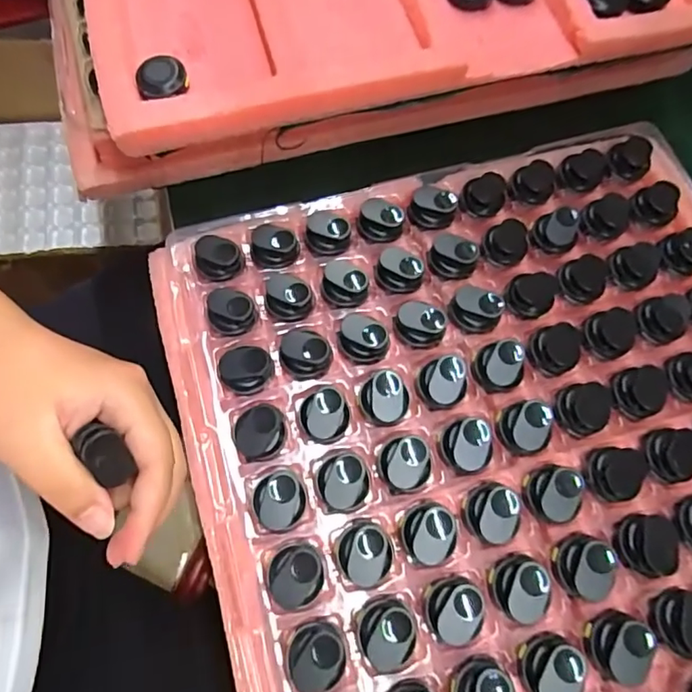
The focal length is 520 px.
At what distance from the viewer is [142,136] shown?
0.916 ft

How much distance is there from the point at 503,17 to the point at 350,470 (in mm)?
306

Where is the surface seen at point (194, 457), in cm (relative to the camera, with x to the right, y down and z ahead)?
(-8.6, 6.3, 29.6)

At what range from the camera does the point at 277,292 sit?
313mm

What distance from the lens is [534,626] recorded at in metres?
0.28

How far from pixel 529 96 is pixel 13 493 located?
0.46 m

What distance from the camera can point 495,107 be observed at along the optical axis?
0.40m

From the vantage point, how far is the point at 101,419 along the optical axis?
232 mm

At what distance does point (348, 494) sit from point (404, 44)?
0.858ft

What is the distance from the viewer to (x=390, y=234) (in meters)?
0.34

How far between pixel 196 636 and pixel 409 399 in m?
0.36

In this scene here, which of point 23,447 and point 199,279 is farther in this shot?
point 199,279

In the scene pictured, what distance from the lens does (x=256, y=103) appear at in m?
0.29

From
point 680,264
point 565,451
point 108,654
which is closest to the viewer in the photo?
point 565,451

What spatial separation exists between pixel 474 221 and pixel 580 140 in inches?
4.19

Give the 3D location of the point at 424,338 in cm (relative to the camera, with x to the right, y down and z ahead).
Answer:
(4.6, -0.5, 32.3)

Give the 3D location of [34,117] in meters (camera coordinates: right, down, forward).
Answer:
(-0.526, -0.386, 0.823)

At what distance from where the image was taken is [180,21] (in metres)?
0.31

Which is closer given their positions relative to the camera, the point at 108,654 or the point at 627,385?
the point at 627,385

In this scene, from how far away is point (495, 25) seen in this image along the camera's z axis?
0.34 metres

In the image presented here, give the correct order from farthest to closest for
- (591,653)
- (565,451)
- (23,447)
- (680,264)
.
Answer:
(680,264) → (565,451) → (591,653) → (23,447)

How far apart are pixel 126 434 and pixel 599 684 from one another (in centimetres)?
26.2

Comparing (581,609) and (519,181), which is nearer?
(581,609)
